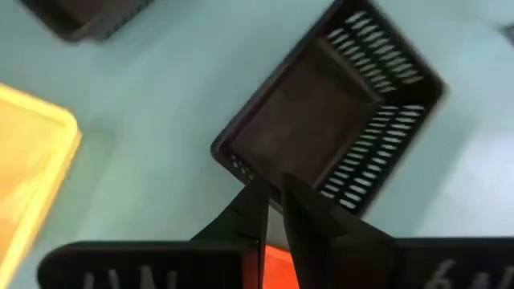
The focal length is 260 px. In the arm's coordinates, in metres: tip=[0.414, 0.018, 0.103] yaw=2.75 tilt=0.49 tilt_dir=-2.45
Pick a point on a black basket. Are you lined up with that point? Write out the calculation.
Black basket: pixel (329, 135)
Going straight down, the gripper lands at: (238, 173)
Gap right in the image ~ 0.081 m
Gap up in the image ~ 0.034 m
Image right, in the arm's axes = (cos(yaw), sin(yaw)) = (cos(2.75), sin(2.75)) = (-0.924, 0.382)
Image up, in the arm's axes = (-sin(yaw), cos(yaw)) = (-0.382, -0.924)
Move = gap right * image right + gap up * image up = 0.081 * (-0.924, 0.382) + 0.034 * (-0.382, -0.924) = (-0.088, 0.000) m
New position = tip + move = (0.414, 0.018) + (-0.088, 0.000) = (0.326, 0.018) m
Distance to move = sqrt((-0.088)**2 + 0.000**2) = 0.088 m
Lined up (within 0.02 m)? 0.088 >= 0.02, so no
